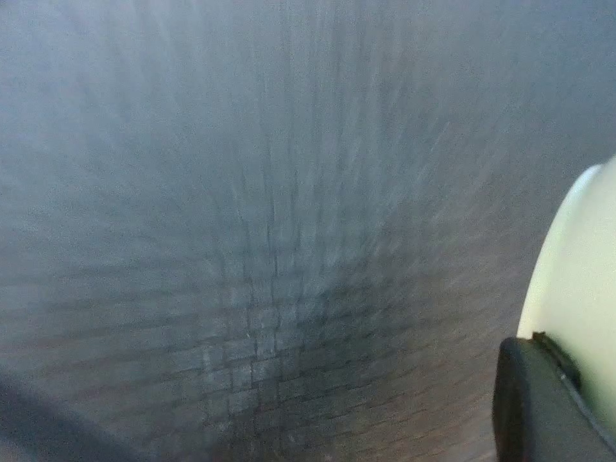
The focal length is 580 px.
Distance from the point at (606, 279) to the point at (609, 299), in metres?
approx. 0.004 metres
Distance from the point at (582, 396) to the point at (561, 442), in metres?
approx. 0.017 metres
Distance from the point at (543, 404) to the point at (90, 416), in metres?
approx. 0.182 metres
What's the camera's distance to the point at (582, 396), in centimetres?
approx. 9.4 centimetres
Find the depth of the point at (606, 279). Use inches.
approx. 3.9 inches
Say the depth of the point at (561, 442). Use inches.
approx. 3.2 inches
